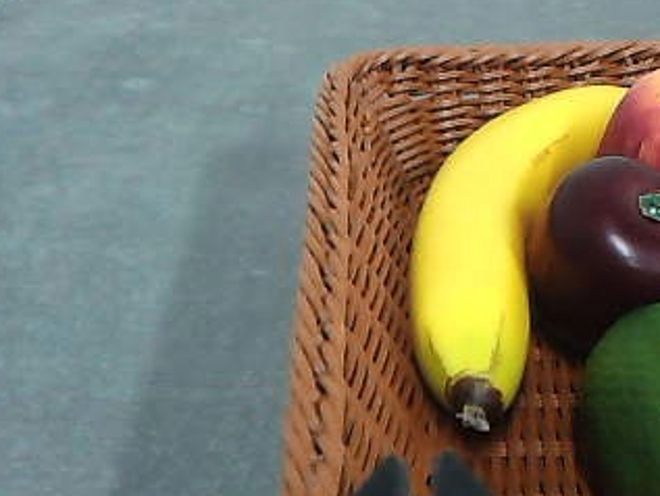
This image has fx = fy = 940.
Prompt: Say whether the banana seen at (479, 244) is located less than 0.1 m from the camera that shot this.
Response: No.

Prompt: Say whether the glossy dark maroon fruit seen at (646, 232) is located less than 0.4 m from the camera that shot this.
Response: Yes.

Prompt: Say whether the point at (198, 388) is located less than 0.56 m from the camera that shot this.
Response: Yes.

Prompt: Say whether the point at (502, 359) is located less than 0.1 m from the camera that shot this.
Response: No.

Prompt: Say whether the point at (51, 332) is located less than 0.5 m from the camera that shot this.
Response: Yes.

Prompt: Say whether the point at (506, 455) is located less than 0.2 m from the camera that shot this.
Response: No.

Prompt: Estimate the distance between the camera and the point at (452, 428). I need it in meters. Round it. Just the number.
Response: 0.28

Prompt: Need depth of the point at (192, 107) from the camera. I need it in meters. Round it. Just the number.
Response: 0.51

